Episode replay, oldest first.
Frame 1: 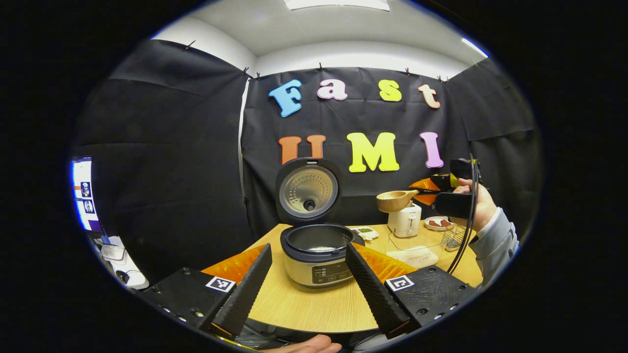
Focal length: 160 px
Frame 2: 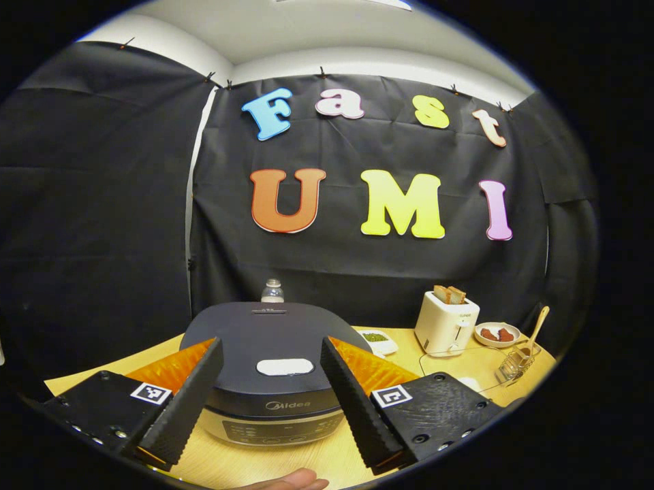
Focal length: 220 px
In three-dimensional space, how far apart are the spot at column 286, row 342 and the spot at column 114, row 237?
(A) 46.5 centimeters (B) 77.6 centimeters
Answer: (B) 77.6 centimeters
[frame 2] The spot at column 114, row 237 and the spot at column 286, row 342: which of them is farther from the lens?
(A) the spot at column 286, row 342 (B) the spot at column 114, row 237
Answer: (B) the spot at column 114, row 237
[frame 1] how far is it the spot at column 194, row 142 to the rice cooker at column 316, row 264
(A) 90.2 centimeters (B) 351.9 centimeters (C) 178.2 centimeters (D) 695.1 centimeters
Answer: (A) 90.2 centimeters
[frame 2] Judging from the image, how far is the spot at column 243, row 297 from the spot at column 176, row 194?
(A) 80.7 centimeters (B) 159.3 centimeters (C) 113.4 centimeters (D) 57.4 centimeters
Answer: (D) 57.4 centimeters
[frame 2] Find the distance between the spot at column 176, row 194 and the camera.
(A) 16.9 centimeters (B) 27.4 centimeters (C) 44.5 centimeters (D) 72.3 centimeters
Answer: (D) 72.3 centimeters
